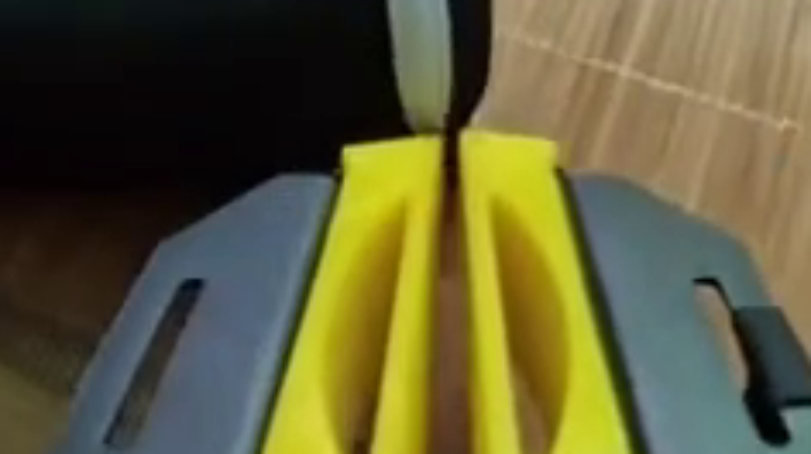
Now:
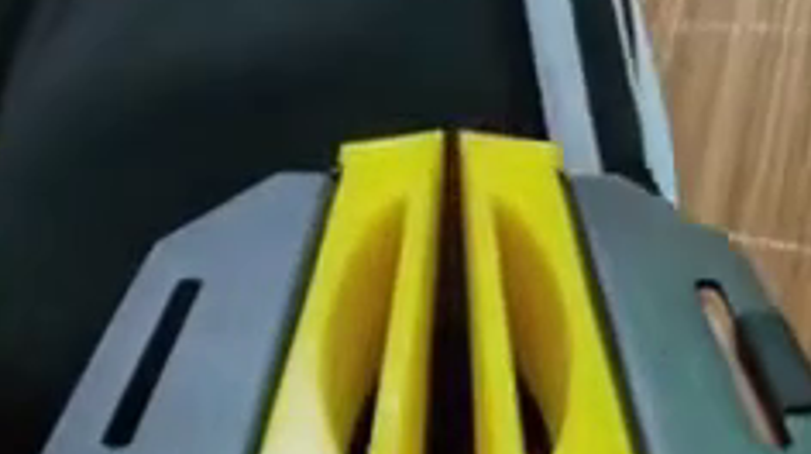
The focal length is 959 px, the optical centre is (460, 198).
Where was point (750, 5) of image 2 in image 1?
out of view
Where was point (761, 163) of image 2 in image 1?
out of view
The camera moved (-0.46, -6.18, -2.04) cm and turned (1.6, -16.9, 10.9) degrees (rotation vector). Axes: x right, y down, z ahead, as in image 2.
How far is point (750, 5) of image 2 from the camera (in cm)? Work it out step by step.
Match in image 1: out of view, so can't triangulate
Estimated depth ≈ 32.2 cm
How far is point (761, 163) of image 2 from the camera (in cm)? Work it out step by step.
Match in image 1: out of view, so can't triangulate
Estimated depth ≈ 29.0 cm
